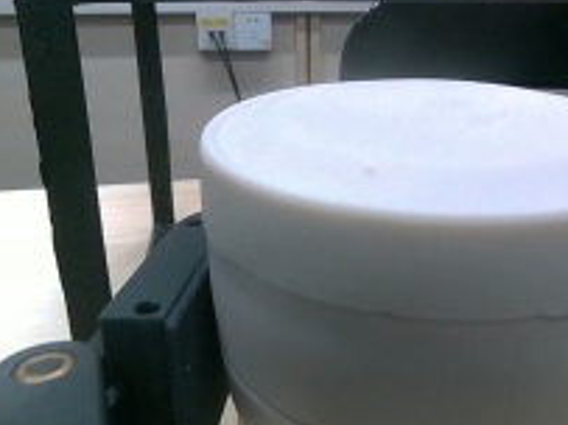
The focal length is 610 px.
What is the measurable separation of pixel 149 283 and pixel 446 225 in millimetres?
44

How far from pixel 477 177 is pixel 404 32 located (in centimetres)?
86.7

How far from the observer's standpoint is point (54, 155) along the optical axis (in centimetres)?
14.9

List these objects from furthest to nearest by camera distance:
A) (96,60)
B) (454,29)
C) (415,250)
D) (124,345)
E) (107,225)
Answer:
1. (96,60)
2. (454,29)
3. (107,225)
4. (124,345)
5. (415,250)

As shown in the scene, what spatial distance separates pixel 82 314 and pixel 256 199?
121mm

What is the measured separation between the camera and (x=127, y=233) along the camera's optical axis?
395 millimetres

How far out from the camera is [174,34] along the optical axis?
1.366m

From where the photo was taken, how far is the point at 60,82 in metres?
0.144

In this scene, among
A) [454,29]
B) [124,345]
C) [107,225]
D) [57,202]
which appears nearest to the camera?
[124,345]

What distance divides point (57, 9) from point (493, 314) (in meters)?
0.123

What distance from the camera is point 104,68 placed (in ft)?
4.441

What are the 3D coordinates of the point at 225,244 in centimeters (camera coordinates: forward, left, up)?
(6.4, 0.6, -0.3)

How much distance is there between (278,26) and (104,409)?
4.700 ft

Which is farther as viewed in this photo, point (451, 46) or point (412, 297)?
point (451, 46)

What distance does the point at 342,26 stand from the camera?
57.03 inches

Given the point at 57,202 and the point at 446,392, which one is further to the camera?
the point at 57,202

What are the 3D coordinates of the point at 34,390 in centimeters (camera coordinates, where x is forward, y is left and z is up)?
(6.6, 2.5, -1.8)

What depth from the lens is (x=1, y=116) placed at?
1351mm

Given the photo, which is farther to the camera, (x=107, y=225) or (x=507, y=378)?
(x=107, y=225)

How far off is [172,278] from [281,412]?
2.5cm

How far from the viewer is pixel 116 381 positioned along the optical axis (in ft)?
0.242

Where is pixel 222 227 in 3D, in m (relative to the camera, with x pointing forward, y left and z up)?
(0.064, 0.006, -0.002)

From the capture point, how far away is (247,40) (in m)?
1.422
